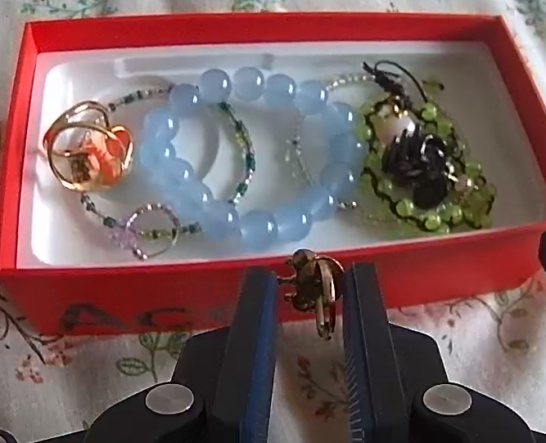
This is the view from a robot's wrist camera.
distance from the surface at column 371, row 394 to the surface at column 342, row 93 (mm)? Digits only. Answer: 144
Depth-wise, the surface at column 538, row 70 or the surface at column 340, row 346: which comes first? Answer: surface at column 340, row 346
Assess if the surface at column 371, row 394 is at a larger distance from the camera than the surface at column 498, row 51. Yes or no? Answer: no
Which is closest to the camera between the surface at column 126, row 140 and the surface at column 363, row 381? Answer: surface at column 363, row 381
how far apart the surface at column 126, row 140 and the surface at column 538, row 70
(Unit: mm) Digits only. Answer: 216
